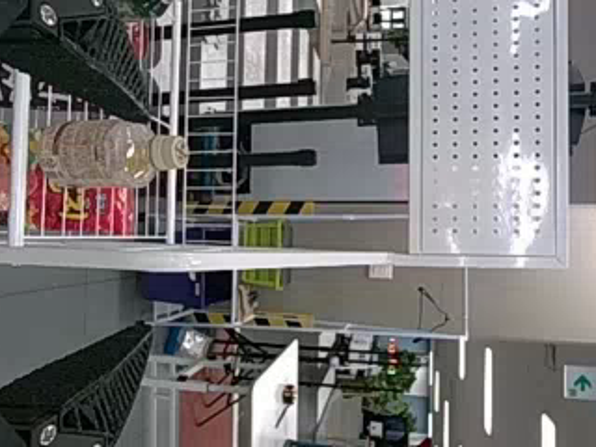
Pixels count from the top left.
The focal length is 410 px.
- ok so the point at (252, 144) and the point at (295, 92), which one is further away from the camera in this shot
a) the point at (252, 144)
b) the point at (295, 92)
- a
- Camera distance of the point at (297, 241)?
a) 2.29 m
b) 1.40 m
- a
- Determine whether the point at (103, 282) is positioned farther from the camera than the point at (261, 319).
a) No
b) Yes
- a
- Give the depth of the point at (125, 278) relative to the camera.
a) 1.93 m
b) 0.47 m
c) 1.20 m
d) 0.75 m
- a
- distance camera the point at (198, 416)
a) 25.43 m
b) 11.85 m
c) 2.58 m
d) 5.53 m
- c
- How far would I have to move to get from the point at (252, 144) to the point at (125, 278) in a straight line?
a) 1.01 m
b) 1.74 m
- a
